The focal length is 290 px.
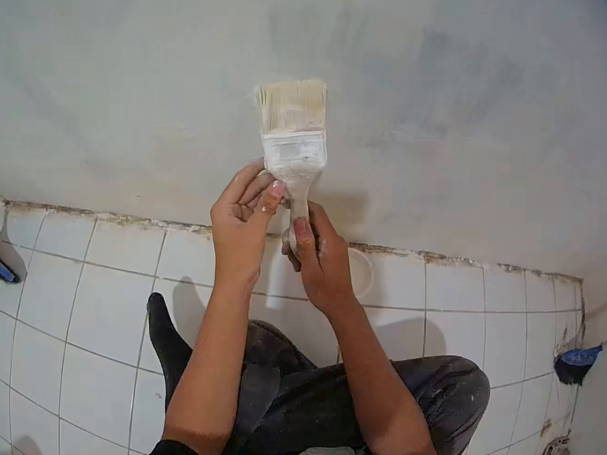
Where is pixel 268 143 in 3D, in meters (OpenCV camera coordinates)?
(-0.032, -0.082, 0.269)

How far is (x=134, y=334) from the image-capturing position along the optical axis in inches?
19.15

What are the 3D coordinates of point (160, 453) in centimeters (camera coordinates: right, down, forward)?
(-15.6, 27.0, 22.5)

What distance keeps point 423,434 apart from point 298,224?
0.33 metres

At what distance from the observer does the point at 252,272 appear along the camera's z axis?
30.5cm

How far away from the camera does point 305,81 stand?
0.798 ft

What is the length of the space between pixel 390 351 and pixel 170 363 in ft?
1.41

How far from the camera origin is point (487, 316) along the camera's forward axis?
61.2cm

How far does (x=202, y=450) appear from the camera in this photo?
244 mm

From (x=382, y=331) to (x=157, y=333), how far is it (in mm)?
433

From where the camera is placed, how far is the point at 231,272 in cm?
29.6

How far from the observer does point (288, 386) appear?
0.35 meters

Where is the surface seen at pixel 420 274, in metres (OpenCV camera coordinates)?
(0.275, 0.105, 0.617)

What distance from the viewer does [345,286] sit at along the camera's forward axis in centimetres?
32.6

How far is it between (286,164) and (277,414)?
319 millimetres

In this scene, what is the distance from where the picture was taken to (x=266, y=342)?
41.2 centimetres

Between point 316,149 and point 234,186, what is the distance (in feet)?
0.31

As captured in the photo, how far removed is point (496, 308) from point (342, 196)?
579 millimetres
